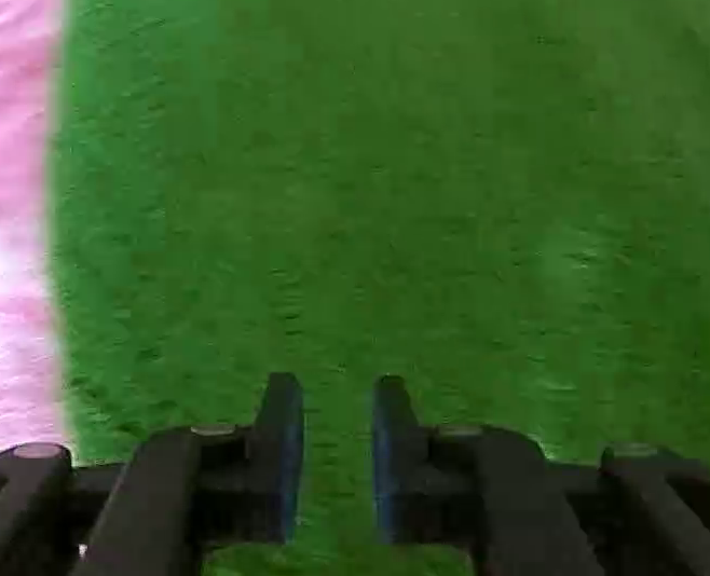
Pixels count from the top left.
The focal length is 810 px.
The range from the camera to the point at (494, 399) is 213 mm.
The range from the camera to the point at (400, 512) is 99 mm.
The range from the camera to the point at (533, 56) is 288 mm.
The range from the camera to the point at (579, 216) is 250 mm.
